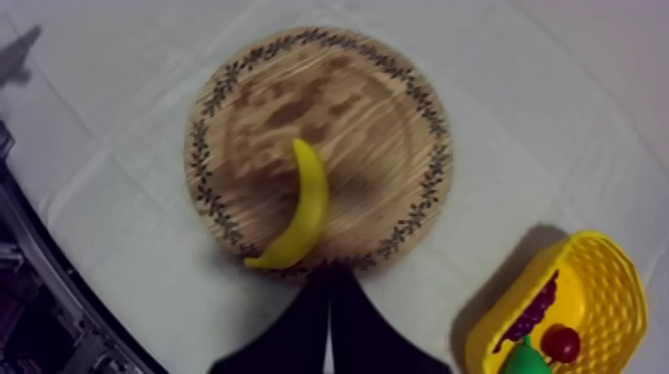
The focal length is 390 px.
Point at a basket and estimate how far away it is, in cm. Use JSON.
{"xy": [607, 269], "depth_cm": 37.2}
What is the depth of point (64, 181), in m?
0.394
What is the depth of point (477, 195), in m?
0.436
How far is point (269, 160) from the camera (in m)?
0.421
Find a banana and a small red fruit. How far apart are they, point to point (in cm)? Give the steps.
Banana: pixel (303, 203), depth ≈ 38.0 cm
Small red fruit: pixel (560, 342), depth ≈ 38.6 cm
Gap across the image ≈ 34.6 cm
Depth gap = 38.6 - 38.0 = 0.6 cm
Total distance = sqrt(gap across the image^2 + depth gap^2) = sqrt(34.6^2 + 0.6^2) = 34.6 cm
